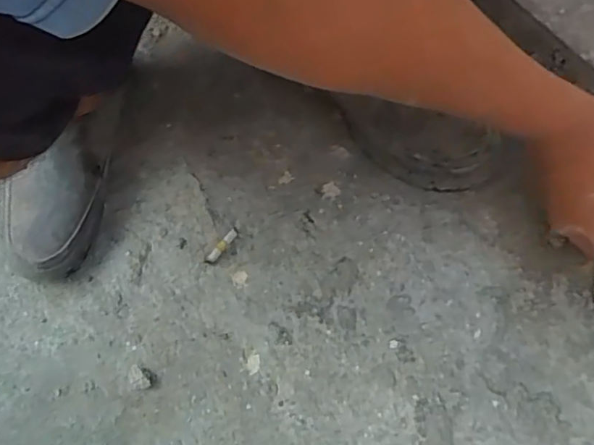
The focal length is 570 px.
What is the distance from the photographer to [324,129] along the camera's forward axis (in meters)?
0.583

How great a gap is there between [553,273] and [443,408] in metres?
0.152

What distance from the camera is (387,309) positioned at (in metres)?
0.500

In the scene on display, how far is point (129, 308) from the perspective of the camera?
0.528m

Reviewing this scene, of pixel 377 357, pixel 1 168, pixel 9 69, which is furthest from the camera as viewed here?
pixel 377 357

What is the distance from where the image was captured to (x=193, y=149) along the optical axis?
578 millimetres

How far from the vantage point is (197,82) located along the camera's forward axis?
625 mm

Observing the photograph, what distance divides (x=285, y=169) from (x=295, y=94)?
0.319 ft

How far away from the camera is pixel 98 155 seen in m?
0.534

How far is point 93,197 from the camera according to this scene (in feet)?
1.725

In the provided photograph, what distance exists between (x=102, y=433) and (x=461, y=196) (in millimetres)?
380

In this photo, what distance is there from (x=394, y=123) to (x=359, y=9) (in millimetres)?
239

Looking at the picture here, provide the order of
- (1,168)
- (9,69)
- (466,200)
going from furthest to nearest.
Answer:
(466,200)
(1,168)
(9,69)

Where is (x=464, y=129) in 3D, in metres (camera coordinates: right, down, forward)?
(0.140, -0.078, 0.515)

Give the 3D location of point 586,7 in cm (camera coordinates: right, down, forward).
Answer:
(24.1, -18.1, 53.0)

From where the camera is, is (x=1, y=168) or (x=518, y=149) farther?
(x=518, y=149)

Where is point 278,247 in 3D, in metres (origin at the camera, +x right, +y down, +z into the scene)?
(-0.018, 0.023, 0.526)

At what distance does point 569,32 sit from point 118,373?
19.03 inches

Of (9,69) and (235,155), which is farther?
(235,155)

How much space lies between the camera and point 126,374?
0.500 m

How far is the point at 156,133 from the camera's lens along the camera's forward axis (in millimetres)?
594

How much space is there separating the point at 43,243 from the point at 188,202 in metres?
0.142
